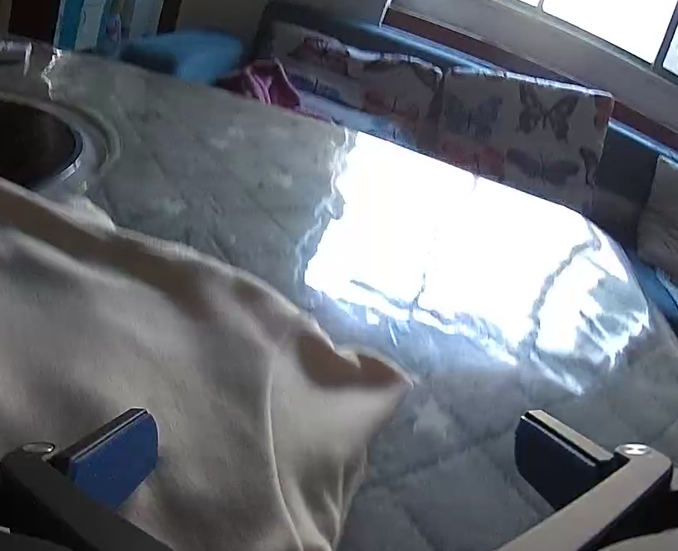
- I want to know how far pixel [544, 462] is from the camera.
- 11 centimetres.
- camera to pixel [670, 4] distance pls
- 227 centimetres.
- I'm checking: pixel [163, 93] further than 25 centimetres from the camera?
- Yep.
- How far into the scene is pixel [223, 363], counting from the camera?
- 19 centimetres.
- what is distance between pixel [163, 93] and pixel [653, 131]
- 242 centimetres.
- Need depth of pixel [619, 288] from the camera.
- 46 centimetres.
